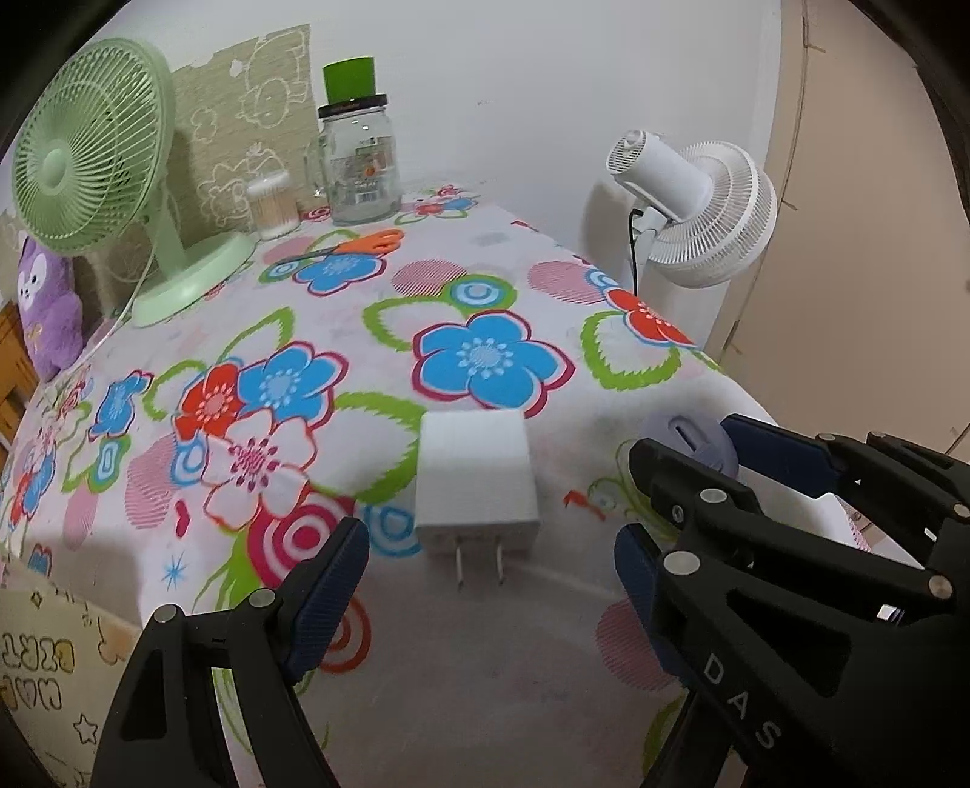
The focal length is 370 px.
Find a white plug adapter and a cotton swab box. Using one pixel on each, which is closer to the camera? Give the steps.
White plug adapter: pixel (476, 488), depth: about 11.5 cm
Cotton swab box: pixel (273, 203), depth: about 31.4 cm
Comparison: 11.5 < 31.4
Closer: white plug adapter
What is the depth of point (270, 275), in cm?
27.4
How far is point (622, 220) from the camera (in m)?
0.644
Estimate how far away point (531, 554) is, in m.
0.125
